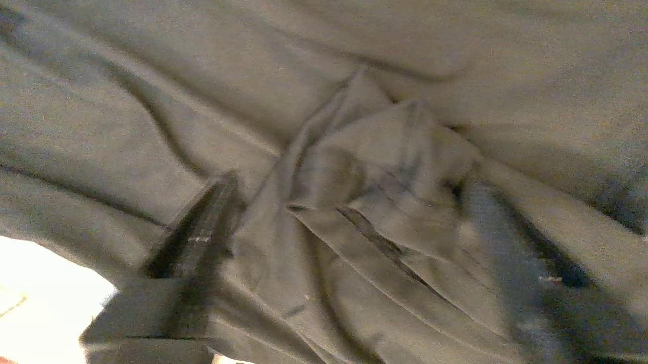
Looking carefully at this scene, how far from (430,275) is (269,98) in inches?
4.30

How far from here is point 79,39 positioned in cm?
15.3

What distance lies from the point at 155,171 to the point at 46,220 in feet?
0.265

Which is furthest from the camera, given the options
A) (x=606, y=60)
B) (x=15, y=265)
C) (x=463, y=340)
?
(x=15, y=265)

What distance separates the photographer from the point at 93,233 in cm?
19.6

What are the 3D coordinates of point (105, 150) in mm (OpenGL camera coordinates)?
(-121, 18, -176)

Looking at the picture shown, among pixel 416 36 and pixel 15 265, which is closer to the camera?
pixel 416 36

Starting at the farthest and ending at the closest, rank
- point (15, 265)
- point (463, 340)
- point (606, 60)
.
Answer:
point (15, 265) → point (463, 340) → point (606, 60)

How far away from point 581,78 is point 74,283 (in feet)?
0.981

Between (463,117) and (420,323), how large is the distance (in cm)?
10.0

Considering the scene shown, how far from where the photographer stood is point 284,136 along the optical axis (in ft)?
0.512

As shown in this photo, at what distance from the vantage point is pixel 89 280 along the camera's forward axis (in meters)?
0.209

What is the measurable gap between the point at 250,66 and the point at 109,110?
8.2 cm

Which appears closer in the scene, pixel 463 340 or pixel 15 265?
pixel 463 340

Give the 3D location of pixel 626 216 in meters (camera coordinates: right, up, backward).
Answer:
(0.127, -0.014, -0.136)

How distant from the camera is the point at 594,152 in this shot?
13.3cm

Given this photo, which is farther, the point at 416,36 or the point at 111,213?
the point at 111,213

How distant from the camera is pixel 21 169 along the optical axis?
0.191 m

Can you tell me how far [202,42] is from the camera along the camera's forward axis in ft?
0.473

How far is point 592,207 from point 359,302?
0.370 ft

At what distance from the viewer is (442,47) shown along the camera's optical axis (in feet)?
0.423

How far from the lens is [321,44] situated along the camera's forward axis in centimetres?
13.6

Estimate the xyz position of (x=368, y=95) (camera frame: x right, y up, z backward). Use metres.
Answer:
(0.018, 0.038, -0.139)
